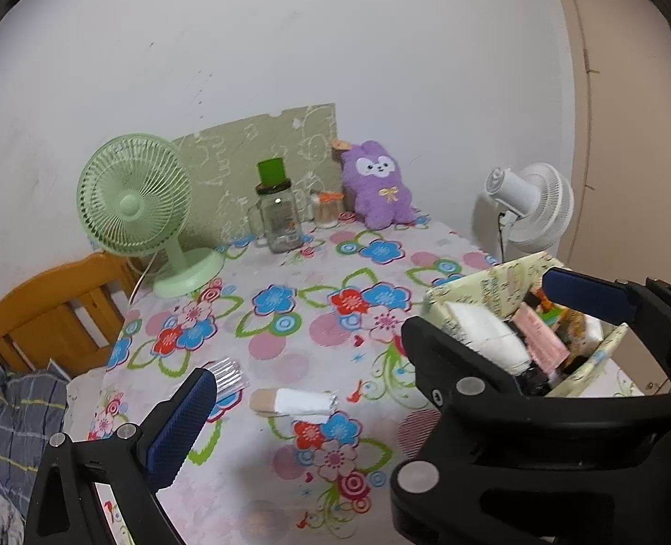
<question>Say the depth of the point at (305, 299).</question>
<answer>About 44.3 centimeters.</answer>
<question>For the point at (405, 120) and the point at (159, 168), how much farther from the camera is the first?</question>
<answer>30.0 centimeters behind.</answer>
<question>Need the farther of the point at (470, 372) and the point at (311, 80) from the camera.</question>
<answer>Farther: the point at (311, 80)</answer>
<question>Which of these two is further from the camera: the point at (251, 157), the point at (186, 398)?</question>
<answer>The more distant is the point at (251, 157).</answer>
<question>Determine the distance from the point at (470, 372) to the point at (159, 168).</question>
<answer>Roughly 46.5 centimeters.</answer>
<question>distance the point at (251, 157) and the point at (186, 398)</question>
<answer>About 61.8 centimeters, straight-line.</answer>
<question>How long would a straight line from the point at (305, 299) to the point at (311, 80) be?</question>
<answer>Straight line: 49.5 centimeters.</answer>
